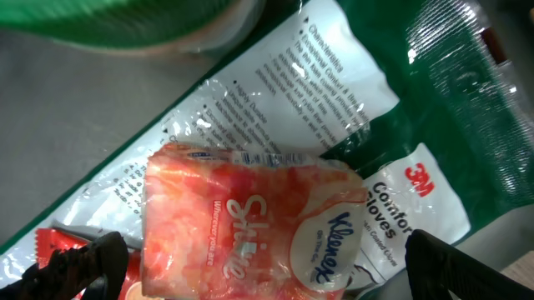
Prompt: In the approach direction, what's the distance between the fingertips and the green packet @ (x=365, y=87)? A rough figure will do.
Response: Approx. 3cm.

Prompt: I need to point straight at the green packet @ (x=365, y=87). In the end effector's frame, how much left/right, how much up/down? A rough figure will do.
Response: It's 4cm right and 5cm up in the gripper's frame.

